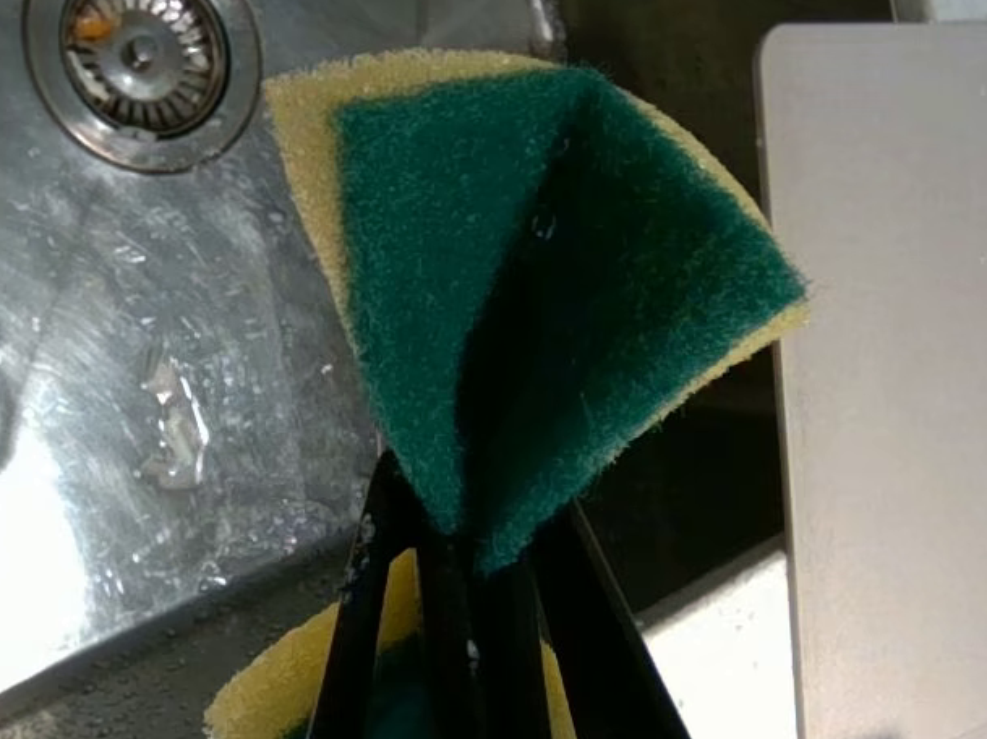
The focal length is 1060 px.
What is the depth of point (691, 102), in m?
0.549
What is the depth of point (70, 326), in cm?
50.1
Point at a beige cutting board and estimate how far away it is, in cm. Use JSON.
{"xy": [948, 127], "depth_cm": 45.2}
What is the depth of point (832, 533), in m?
0.450
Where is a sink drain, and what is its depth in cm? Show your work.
Location: (143, 49)
Edge pixels: (26, 46), (258, 46)
Apparent size = 258 − 26 = 232 px
True size ≈ 11.3 cm
Depth = focal length × true size ÷ apparent size = 1060 × 11.3 ÷ 232 = 51.6 cm
